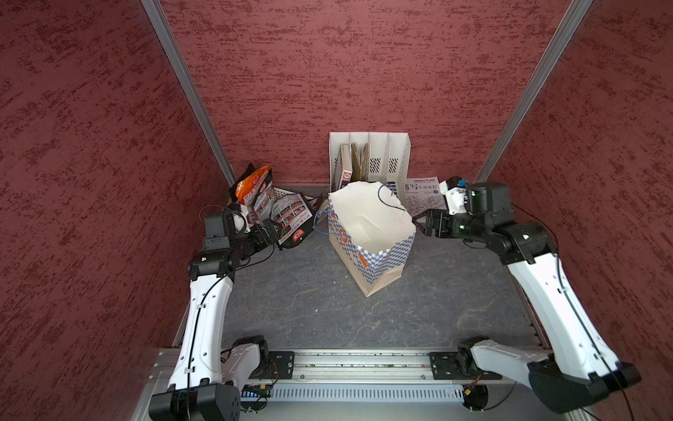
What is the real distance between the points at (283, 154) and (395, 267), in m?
0.689
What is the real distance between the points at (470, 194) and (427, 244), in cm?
55.3
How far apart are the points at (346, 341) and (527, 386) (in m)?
0.472
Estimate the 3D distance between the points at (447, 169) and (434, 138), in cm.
19.9
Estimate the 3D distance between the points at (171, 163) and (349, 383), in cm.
87.3
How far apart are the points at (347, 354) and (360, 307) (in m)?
0.146
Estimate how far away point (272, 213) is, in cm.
102.2
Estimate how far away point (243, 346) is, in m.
0.639
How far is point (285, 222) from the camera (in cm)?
94.7
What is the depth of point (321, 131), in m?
1.048
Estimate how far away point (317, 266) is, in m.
0.965
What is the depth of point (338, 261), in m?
0.970
